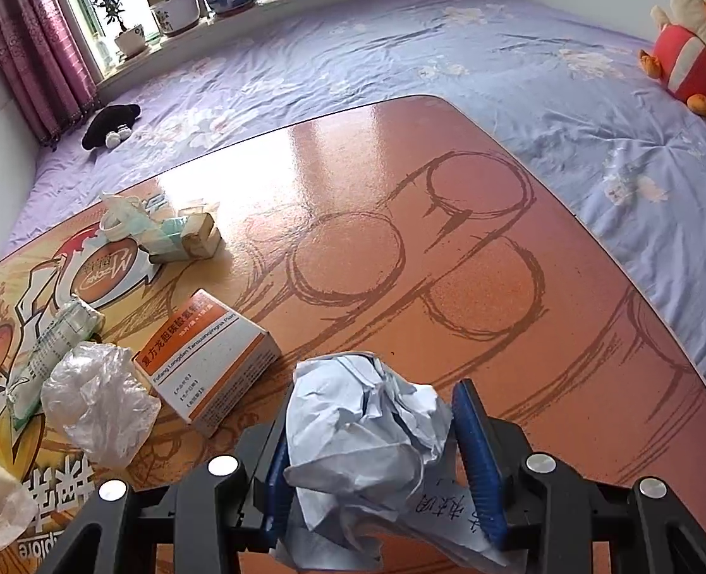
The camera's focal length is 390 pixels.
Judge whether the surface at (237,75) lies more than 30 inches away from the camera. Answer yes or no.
yes

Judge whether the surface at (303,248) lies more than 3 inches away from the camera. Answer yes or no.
yes

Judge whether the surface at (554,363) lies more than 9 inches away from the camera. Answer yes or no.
no

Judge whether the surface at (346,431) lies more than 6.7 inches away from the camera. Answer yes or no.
no

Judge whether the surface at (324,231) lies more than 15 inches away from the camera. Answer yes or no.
no

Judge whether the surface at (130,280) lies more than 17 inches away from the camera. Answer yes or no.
no

